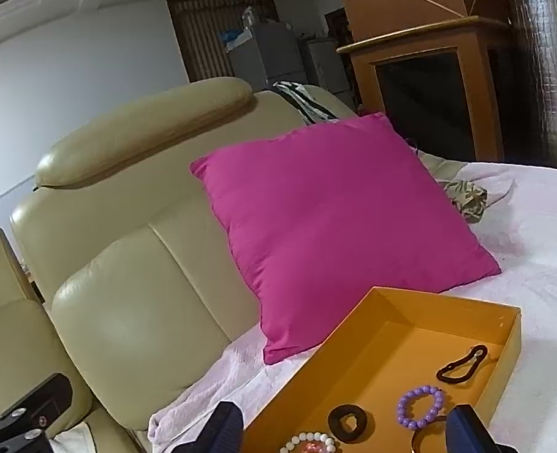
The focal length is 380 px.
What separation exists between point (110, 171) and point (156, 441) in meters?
0.50

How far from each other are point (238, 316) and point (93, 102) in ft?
12.40

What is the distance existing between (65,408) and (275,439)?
0.28 meters

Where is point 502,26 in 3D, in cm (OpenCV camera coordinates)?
(56.2, -59.0, 79.8)

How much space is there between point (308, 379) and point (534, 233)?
1.578ft

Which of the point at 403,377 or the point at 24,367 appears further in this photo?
the point at 24,367

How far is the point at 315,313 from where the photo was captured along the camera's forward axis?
1.624ft

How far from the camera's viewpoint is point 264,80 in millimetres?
4070

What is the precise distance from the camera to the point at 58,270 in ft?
2.02

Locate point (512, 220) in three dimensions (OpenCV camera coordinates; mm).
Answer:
(420, -28, 594)

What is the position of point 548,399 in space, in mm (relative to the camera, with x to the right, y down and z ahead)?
(269, 164, 276)

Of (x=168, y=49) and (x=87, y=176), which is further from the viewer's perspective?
(x=168, y=49)

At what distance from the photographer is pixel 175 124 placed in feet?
2.46

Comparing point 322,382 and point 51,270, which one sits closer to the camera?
point 322,382

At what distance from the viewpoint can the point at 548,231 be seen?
0.54m

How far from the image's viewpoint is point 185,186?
73.4 centimetres

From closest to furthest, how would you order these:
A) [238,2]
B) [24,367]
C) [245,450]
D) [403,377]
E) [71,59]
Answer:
[245,450] → [403,377] → [24,367] → [71,59] → [238,2]

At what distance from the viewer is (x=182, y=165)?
753 millimetres

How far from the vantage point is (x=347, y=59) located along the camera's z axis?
4.72 metres

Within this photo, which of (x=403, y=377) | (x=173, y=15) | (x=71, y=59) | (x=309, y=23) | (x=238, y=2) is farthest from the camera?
(x=309, y=23)

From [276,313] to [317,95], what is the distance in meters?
0.72

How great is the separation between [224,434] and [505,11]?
119.5 centimetres

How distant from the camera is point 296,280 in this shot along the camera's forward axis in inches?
19.71
